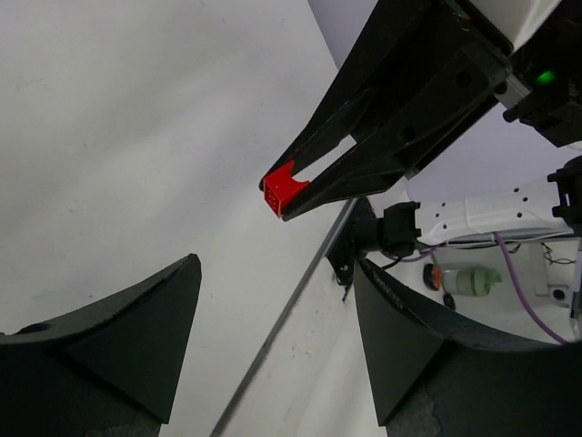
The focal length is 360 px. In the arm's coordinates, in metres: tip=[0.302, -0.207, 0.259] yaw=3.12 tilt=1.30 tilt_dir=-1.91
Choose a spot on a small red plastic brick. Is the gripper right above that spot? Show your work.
Small red plastic brick: pixel (282, 187)
Going straight down, the gripper lands at: (71, 288)
Gap right in the picture ≈ 0.020 m
Gap up in the picture ≈ 0.043 m
Picture right, in the arm's axes = (cos(yaw), sin(yaw)) = (cos(3.12), sin(3.12)) = (-1.000, 0.022)
Picture up, in the arm's axes = (-sin(yaw), cos(yaw)) = (-0.022, -1.000)
Move = gap right × picture right + gap up × picture up = 0.020 × (-1.000, 0.022) + 0.043 × (-0.022, -1.000) = (-0.021, -0.043) m
Goal = tip + move = (0.302, -0.207) + (-0.021, -0.043) = (0.281, -0.250) m
Distance to move = √((-0.021)² + (-0.043)²) = 0.048 m
Lined up (within 0.02 m)? 0.048 ≥ 0.02, so no
